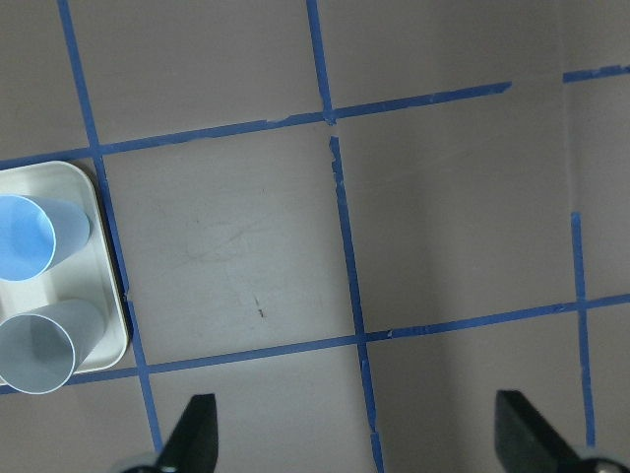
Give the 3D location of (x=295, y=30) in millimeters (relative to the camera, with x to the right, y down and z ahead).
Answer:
(-21, -205, 448)

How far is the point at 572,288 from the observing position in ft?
1.610

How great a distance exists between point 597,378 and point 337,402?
0.290 m

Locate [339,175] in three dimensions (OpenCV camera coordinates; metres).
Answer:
(0.022, -0.064, 0.470)

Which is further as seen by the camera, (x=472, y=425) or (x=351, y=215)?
(x=472, y=425)

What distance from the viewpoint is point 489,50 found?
45.3 cm

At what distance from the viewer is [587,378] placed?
50.6 centimetres

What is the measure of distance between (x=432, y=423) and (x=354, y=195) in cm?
27.0

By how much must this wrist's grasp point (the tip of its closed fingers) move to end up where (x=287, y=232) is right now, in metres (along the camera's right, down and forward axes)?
(-0.044, -0.064, 0.318)

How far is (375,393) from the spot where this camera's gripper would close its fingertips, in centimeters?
36.8

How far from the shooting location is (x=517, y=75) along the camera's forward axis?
1.499 feet

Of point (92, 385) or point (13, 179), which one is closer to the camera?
point (13, 179)

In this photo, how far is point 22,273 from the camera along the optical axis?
0.414 m

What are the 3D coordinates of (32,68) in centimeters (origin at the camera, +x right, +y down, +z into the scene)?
(-28.3, -16.9, 45.1)

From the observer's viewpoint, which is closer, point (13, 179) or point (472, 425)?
point (13, 179)

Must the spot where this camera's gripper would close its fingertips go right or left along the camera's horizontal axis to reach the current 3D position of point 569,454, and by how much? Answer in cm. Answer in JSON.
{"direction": "right", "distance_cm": 4.9}

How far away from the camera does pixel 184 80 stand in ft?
1.490

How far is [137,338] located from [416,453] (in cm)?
33.7

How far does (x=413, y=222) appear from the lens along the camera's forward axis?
47.8 centimetres

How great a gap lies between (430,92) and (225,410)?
0.404 meters

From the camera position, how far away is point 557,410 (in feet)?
1.678

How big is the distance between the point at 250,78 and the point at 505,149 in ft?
0.880

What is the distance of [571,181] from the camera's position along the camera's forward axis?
1.555 feet

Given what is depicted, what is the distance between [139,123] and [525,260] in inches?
16.73

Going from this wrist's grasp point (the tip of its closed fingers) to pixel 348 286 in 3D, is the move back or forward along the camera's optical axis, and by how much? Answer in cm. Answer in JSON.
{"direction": "forward", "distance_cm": 32.8}
